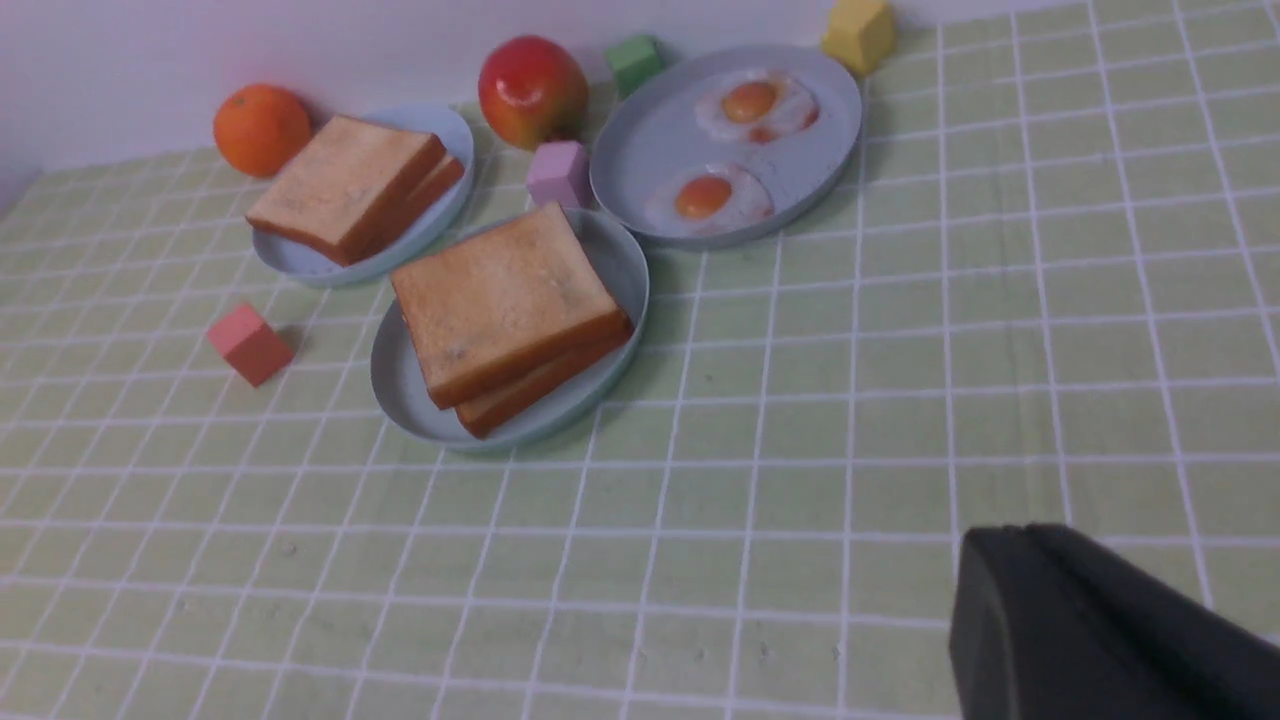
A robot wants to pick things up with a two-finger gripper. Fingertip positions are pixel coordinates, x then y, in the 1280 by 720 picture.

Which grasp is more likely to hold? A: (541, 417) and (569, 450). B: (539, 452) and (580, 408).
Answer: A

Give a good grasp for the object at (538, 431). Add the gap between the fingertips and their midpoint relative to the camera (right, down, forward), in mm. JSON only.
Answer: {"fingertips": [[554, 408], [566, 453]], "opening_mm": 35, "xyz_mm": [-57, 31, 518]}

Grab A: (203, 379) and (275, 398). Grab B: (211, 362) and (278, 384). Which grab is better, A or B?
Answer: B

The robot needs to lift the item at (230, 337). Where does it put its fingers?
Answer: [[228, 379], [296, 328]]

